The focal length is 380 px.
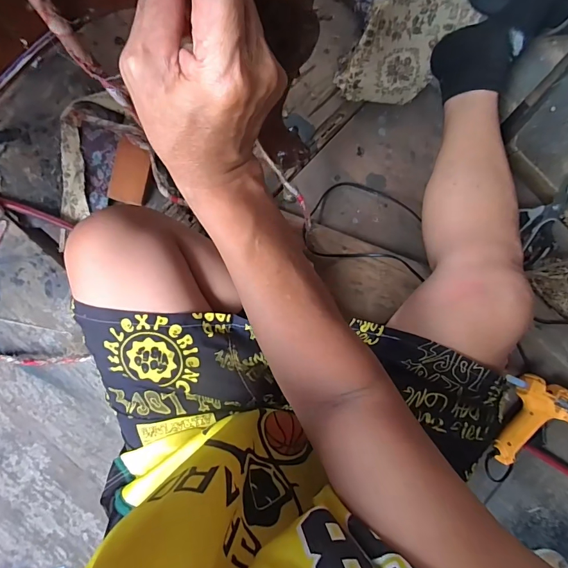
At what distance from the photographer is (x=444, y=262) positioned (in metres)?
0.471

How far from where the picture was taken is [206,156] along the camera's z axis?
0.779 feet

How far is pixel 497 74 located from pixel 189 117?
0.544 m

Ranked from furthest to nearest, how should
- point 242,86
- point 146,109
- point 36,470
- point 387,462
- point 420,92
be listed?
point 420,92, point 36,470, point 387,462, point 146,109, point 242,86

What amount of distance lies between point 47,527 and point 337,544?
0.559m

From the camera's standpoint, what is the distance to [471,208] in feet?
1.568

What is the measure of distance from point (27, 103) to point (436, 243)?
63.2 cm

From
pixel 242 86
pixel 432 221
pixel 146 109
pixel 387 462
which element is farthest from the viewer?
pixel 432 221

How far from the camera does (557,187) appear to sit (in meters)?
0.633

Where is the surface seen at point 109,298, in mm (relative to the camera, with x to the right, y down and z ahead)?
(-184, 16, 411)

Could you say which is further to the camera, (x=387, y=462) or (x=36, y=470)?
(x=36, y=470)

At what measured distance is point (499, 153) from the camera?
0.518 metres

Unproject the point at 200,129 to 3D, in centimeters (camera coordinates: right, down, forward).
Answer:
(-4.6, -8.6, 21.8)

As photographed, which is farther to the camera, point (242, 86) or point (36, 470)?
point (36, 470)

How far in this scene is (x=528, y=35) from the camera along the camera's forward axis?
0.560 m

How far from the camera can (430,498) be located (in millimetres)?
240

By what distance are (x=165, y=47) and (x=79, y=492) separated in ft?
2.069

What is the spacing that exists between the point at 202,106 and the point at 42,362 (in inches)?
20.50

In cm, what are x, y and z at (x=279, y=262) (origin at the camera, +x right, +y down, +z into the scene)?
(-0.3, -1.6, 28.8)

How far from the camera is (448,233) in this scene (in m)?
0.478

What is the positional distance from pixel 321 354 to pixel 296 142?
11.43 inches

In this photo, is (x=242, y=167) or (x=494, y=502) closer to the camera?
(x=242, y=167)

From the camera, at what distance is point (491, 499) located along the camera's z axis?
2.086 ft
